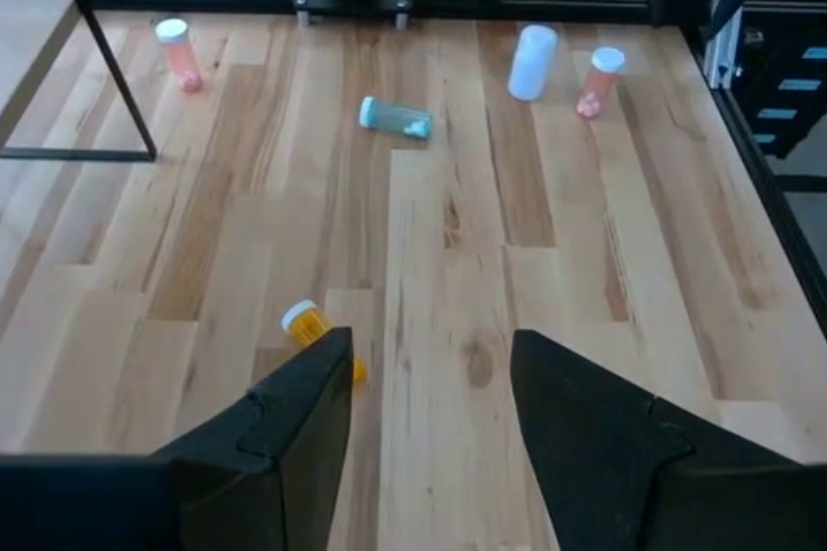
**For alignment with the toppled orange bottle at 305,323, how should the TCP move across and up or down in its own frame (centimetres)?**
Left by 6.9cm, then down by 9.9cm.

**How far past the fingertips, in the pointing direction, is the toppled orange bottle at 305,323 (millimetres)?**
Approx. 215mm.

